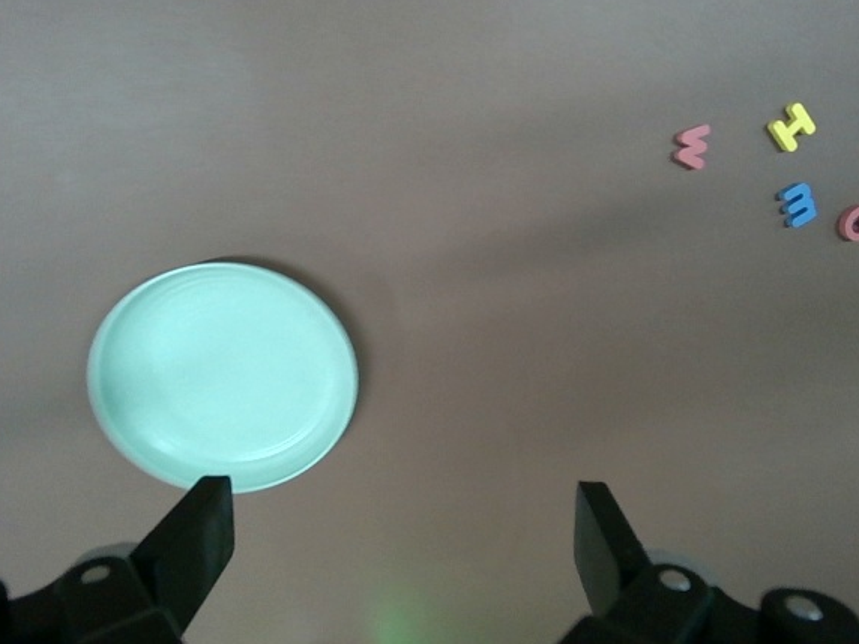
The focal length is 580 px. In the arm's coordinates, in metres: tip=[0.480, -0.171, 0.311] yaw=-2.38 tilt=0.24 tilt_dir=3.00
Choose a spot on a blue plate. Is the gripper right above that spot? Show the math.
Blue plate: at (221, 367)
Spot straight below the gripper: (366, 260)
Error right in the image ~ -0.123 m
Error up in the image ~ -0.081 m
Image right, in the arm's axes = (cos(yaw), sin(yaw)) = (cos(-2.38), sin(-2.38)) = (-0.724, -0.690)
Image up, in the arm's axes = (-sin(yaw), cos(yaw)) = (0.690, -0.724)
Move = error right * image right + error up * image up = -0.123 * (-0.724, -0.690) + (-0.081) * (0.690, -0.724) = (0.033, 0.144) m
Target = tip + move = (0.480, -0.171) + (0.033, 0.144) = (0.513, -0.027) m
Length of the move = sqrt(0.033**2 + 0.144**2) = 0.148 m
Lined up (within 0.02 m)? 0.148 >= 0.02, so no
